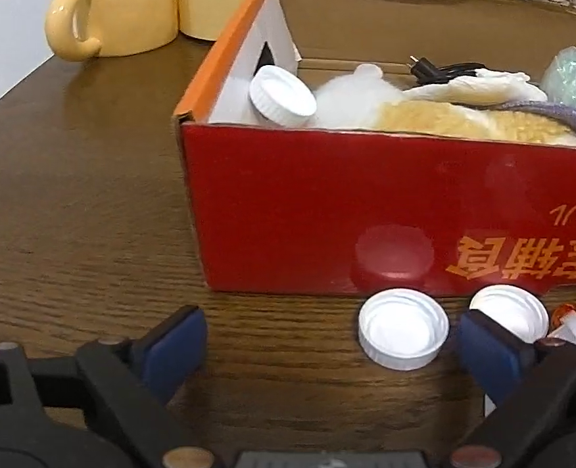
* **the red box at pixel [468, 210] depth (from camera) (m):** 0.147
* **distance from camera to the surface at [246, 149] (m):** 0.139
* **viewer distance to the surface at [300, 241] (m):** 0.162
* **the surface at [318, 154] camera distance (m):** 0.137
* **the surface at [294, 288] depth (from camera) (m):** 0.179
